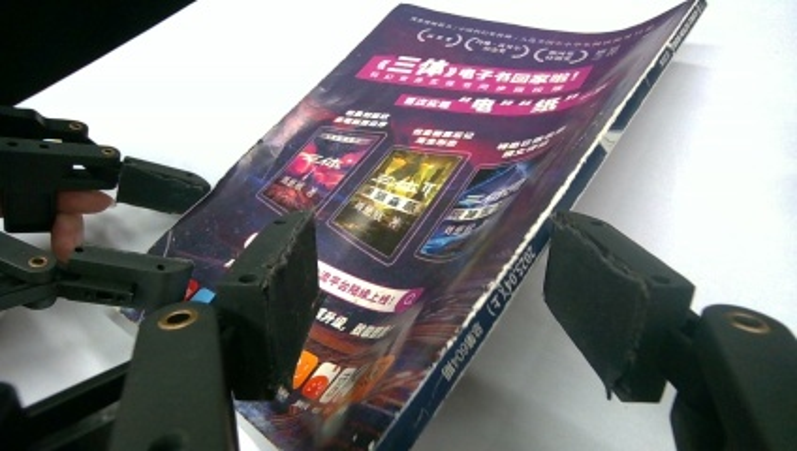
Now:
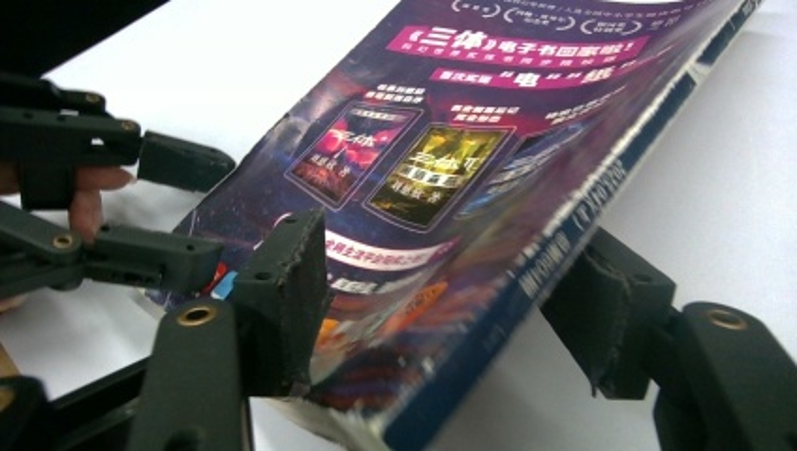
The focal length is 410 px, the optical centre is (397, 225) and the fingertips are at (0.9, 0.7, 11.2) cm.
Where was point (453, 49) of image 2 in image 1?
[417, 77]
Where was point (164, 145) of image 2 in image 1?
[142, 170]
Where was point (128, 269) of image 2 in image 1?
[100, 288]
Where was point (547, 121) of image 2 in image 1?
[499, 152]
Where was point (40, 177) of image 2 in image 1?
[23, 201]
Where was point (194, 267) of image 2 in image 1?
[165, 286]
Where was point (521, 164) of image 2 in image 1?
[475, 203]
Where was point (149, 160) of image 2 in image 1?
[128, 184]
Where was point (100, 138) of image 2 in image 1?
[81, 163]
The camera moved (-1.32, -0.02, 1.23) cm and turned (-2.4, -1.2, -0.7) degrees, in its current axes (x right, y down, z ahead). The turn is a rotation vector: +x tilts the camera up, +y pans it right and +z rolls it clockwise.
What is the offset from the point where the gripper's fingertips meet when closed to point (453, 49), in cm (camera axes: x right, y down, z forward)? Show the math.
Match in image 1: (417, 77)
Lens distortion: small
Corrected for the turn = (417, 77) rotated by (2.4, 1.2, 0.7) degrees = (428, 57)
Parallax in x = 428 - 453 = -25 px
Pixels from centre = 428 - 397 = 31 px
Depth = (focal length * move right - pixels from centre * move ahead) / parallax = (410 * (-1.32) - 31 * 1.23) / (-25) = (-541.2 - 38.13) / (-25) = -579.33 / (-25) = 23.2 cm
Right of the camera = (x - centre x) * depth / focal length = (453 - 397) * 23.2 / 410 = 3.2 cm
Down from the camera = (y - centre y) * depth / focal length = (49 - 225) * 23.2 / 410 = -10.0 cm
Offset = (right, down, depth) - fingertips = (3.2, -10.0, 23.2) - (0.9, 0.7, 11.2) = (2.3, -10.7, 12.0) cm
Between the fingers? no
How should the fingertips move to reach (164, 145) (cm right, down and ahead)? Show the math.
Match in image 1: (142, 170)
Lens distortion: small, but the parallax is too slight for a reliable depth
Estimated depth ~ 18.5 cm
Right of the camera = (x - centre x) * depth / focal length = (164 - 397) * 18.5 / 410 = -10.5 cm
Down from the camera = (y - centre y) * depth / focal length = (145 - 225) * 18.5 / 410 = -3.6 cm
Offset = (right, down, depth) - fingertips = (-10.5, -3.6, 18.5) - (0.9, 0.7, 11.2) = (-11.4, -4.3, 7.3) cm
Between the fingers? no
